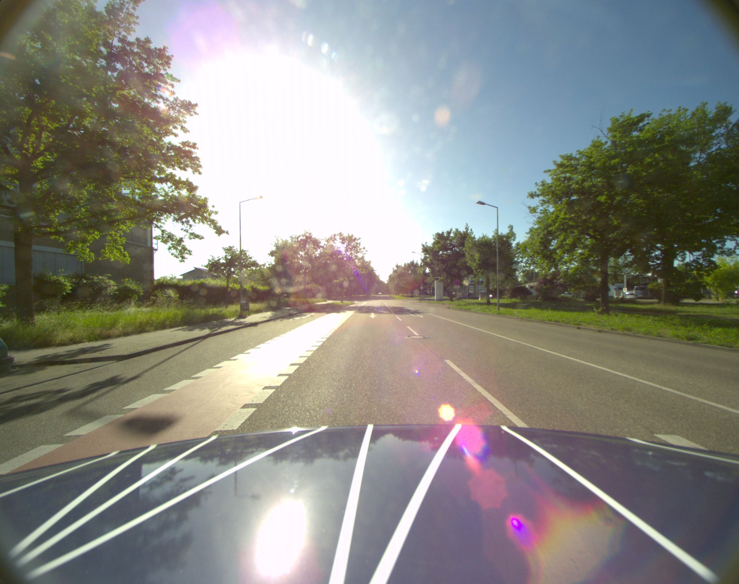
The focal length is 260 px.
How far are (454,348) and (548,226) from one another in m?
11.0

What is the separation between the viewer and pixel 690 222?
10.0 m

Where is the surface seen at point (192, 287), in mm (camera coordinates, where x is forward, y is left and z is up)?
(23271, 15985, 635)

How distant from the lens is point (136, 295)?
1927 centimetres

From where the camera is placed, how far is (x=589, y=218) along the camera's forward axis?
39.2 feet

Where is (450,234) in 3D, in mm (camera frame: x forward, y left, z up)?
(35679, -10917, 8315)

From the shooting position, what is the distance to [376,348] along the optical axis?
797 cm

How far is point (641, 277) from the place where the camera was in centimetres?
1154

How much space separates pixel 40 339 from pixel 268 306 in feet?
52.1

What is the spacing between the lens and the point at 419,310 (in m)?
24.9

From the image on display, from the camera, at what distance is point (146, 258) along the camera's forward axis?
23.2 m

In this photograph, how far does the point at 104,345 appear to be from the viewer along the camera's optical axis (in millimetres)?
8900

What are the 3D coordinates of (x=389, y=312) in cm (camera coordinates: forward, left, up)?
(2203, -154, -150)

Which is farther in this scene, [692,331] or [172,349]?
[692,331]

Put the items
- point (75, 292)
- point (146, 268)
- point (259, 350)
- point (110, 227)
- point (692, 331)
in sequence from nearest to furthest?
1. point (259, 350)
2. point (692, 331)
3. point (110, 227)
4. point (75, 292)
5. point (146, 268)

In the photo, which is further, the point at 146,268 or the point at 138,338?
the point at 146,268

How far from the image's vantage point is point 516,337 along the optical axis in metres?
10.0

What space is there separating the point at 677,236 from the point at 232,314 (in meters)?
23.9

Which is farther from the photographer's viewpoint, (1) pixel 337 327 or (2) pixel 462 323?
(2) pixel 462 323

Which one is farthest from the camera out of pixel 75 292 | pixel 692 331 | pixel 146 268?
pixel 146 268

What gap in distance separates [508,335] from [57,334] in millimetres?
15890

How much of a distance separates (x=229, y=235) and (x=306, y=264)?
26.8 meters

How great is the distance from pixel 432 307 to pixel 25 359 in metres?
28.0
